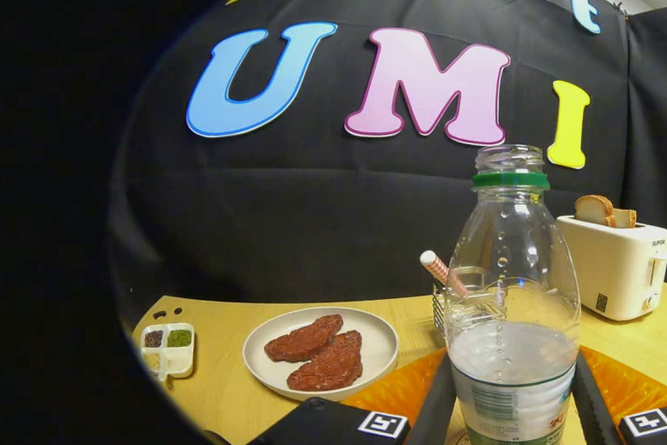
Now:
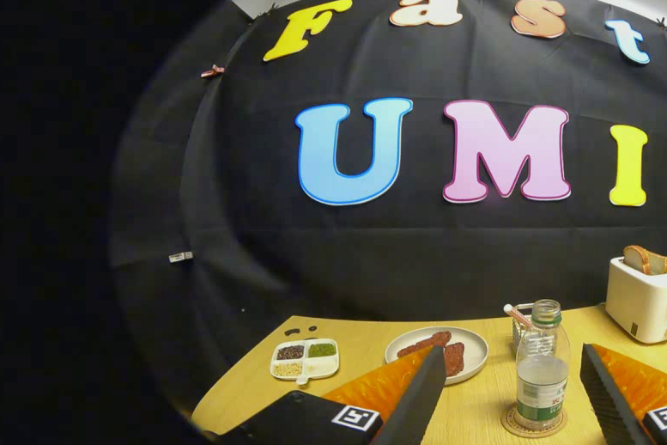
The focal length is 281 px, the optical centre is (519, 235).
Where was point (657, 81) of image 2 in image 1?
[605, 51]
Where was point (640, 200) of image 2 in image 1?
[579, 162]
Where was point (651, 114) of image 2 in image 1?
[594, 79]
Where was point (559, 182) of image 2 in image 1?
[492, 126]
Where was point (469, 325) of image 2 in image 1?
[371, 306]
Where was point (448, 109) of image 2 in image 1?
[375, 34]
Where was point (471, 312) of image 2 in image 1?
[371, 288]
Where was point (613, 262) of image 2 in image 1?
[561, 220]
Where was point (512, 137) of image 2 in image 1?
[443, 69]
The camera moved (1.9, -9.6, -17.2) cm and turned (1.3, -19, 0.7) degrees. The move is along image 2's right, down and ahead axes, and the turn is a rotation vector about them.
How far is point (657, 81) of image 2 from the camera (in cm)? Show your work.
In image 1: (605, 51)
Lens distortion: too large to triangulate
Depth by eye ≈ 88.6 cm
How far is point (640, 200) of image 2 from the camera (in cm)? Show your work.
In image 1: (579, 162)
Lens distortion: too large to triangulate
Depth by eye ≈ 87.3 cm
